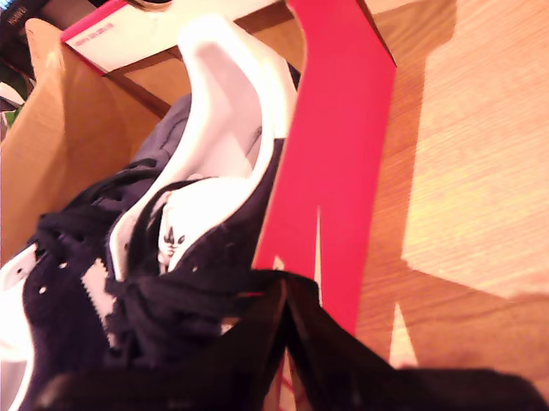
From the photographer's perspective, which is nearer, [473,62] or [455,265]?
[455,265]

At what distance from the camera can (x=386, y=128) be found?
223 mm

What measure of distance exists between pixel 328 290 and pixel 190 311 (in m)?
0.07

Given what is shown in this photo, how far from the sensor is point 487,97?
19.4 cm

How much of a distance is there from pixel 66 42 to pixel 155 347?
9.31 inches

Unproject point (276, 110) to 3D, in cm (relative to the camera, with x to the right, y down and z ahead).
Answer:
(-0.1, -3.9, 15.8)

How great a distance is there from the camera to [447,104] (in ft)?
0.68

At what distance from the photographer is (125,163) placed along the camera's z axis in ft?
1.04

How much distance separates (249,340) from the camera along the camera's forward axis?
0.09m

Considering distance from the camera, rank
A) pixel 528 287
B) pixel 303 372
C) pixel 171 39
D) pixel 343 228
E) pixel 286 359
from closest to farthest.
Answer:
pixel 303 372, pixel 286 359, pixel 528 287, pixel 343 228, pixel 171 39

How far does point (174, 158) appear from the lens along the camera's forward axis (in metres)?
0.20

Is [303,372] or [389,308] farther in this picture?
[389,308]

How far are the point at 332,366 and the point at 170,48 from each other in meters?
0.23

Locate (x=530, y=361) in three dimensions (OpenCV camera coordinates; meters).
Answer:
(0.091, 0.057, 0.142)

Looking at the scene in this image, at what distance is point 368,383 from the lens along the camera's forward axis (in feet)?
0.18

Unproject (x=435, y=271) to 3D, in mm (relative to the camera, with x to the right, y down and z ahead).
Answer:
(70, 30, 175)

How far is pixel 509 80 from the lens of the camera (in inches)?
7.54

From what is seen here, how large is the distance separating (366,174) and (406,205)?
0.99 inches

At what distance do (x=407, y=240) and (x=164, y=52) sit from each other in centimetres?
19.2

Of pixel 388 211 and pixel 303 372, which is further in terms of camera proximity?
pixel 388 211

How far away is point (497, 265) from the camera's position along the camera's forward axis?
0.529 ft

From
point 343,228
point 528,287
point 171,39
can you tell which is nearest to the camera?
point 528,287

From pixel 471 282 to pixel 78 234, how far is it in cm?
18.9
